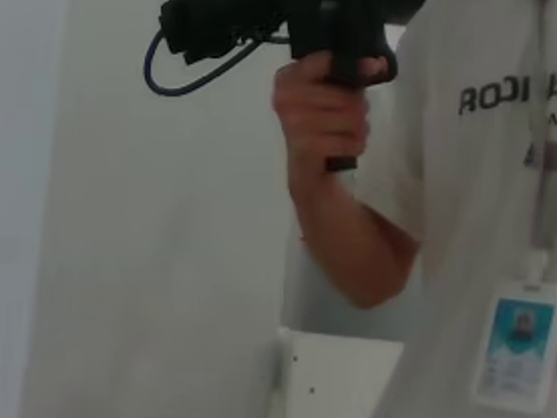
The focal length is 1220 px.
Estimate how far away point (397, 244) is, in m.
1.100
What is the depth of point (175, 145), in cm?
177.4
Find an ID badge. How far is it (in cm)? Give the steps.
Position in the image: (529, 314)
Edges: (508, 411), (534, 283)
Size in pixels = sqrt((534 - 508)^2 + (411 - 283)^2) = 131 px
True size: about 10.3 cm
Distance = focal length * true size / size in pixels = 1220 * 10.3 / 131 = 95.9 cm
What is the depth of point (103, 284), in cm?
174.9
